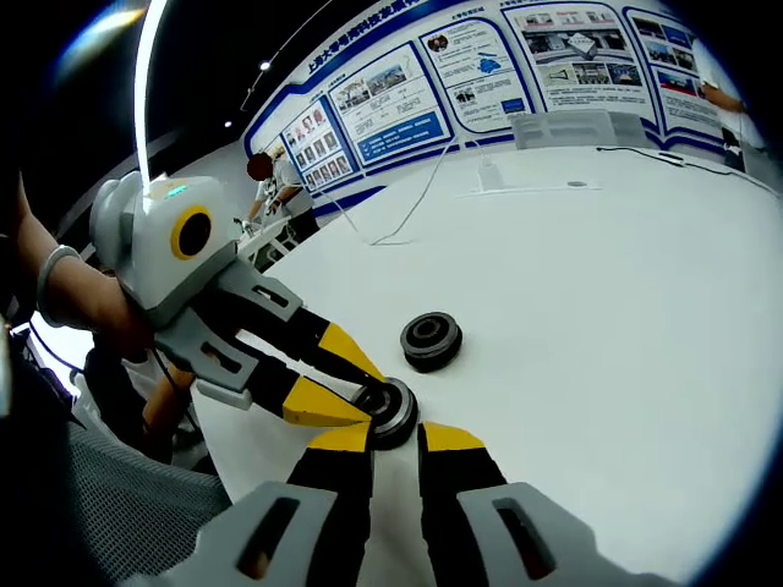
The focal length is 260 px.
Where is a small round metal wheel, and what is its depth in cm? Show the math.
Location: (431, 339)
Endpoints: (406, 357), (456, 324)
Size in the image = sqrt((456 - 406)**2 + (357 - 324)**2) = 60 px
Actual size ~ 4.1 cm
Depth = focal length * actual size / size in the image = 260 * 4.1 / 60 = 17.8 cm
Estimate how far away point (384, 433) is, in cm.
12.9
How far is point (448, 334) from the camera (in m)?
0.170
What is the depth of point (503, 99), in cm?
141.3
